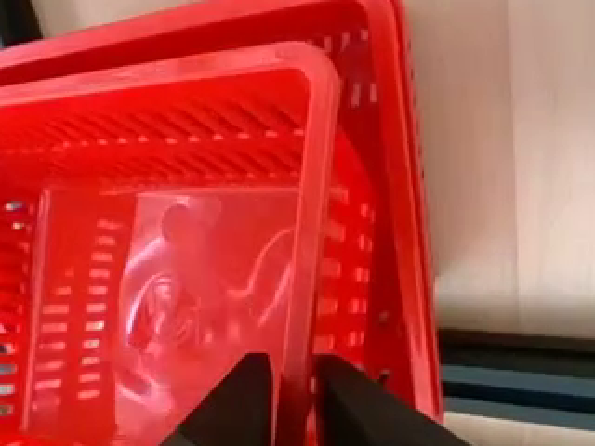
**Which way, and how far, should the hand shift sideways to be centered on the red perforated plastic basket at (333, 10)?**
right 0.005 m

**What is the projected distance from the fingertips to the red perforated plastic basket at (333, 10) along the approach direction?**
0.022 m

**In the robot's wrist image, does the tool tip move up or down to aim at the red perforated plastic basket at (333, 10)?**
up

